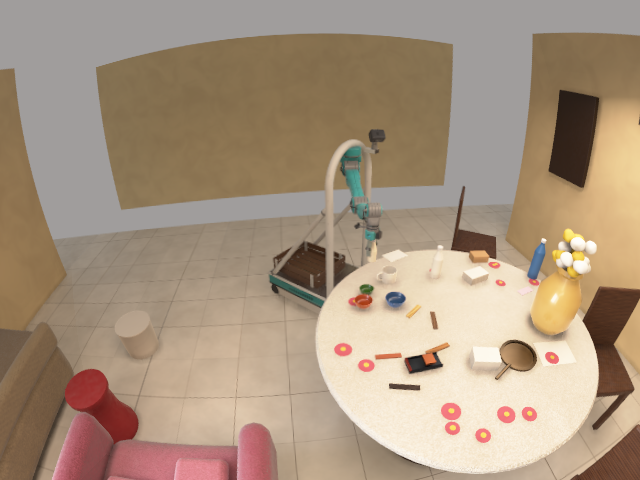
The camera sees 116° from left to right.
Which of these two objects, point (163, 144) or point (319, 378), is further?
point (163, 144)

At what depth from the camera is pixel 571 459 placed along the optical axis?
1.227m

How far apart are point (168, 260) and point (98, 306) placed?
1062mm

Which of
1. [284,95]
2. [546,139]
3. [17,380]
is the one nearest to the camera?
[17,380]

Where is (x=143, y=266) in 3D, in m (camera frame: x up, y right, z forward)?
(-0.322, -2.147, 3.442)

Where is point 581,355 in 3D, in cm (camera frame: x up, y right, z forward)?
(-58.5, 132.5, 114.6)

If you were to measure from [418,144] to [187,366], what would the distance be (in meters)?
4.994

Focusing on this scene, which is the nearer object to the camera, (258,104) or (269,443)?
(269,443)

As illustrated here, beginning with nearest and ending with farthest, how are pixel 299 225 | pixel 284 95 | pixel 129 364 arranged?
pixel 129 364 → pixel 299 225 → pixel 284 95

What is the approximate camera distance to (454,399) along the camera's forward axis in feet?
3.557

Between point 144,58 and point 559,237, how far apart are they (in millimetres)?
6323

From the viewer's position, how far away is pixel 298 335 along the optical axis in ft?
8.199

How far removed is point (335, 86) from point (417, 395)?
473.6 cm

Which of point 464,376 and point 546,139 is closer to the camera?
point 464,376

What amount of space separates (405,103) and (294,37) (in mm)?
2153

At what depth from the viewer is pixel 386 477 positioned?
1.419 m

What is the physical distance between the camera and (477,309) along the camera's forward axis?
1554mm

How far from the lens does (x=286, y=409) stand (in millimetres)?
1875

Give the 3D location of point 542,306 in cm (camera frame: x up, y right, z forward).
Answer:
(-33.1, 110.9, 128.7)

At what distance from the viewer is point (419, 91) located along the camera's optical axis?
15.959 ft

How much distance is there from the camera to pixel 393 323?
1511 mm

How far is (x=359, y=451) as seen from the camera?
158.8cm

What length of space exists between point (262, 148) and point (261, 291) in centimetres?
288.3
